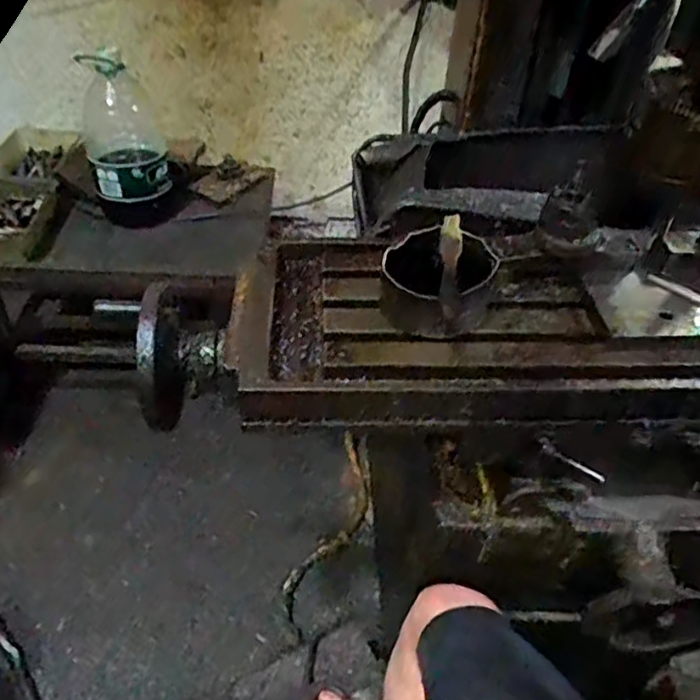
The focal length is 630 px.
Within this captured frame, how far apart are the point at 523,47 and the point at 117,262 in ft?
3.299

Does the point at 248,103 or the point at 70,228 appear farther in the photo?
the point at 248,103

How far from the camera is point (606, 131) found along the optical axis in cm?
81.3

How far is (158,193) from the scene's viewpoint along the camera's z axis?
1424 mm

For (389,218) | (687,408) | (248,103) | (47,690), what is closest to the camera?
(687,408)

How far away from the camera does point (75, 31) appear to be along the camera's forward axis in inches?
59.97

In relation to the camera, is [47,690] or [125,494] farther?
[125,494]

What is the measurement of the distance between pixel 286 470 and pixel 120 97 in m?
0.911

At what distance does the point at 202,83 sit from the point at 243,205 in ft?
1.220

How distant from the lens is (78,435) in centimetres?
155.8

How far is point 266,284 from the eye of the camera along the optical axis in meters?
0.670

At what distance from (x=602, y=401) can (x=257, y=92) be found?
1.418 metres

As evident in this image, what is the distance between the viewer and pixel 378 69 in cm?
161.2

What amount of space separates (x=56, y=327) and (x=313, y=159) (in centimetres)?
84.2

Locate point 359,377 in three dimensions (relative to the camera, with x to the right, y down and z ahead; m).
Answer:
(0.009, 0.026, 0.592)

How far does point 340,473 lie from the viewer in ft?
5.099

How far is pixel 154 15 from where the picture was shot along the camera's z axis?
1.540m

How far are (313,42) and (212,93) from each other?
309 millimetres

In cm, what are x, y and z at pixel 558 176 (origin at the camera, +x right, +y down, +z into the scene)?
(31.4, -26.1, 95.6)

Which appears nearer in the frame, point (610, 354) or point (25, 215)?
point (610, 354)

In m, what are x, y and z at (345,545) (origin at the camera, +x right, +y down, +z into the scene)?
(-0.009, 0.412, 1.330)

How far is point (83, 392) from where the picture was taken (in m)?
1.634

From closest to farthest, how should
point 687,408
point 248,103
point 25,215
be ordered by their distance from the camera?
point 687,408 → point 25,215 → point 248,103
